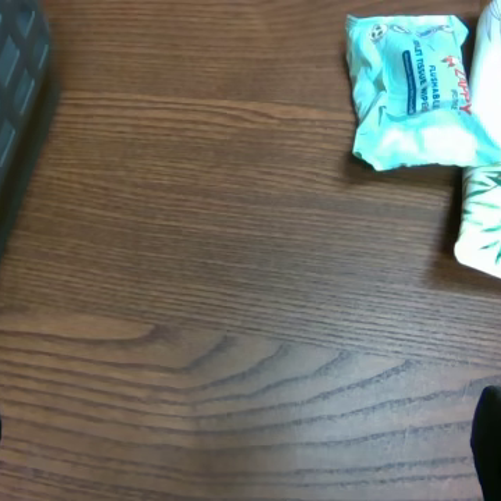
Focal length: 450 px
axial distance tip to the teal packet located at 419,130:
0.183 meters
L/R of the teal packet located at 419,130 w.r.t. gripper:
right
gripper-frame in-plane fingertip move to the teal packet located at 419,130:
right by 0.106 meters, up by 0.023 meters
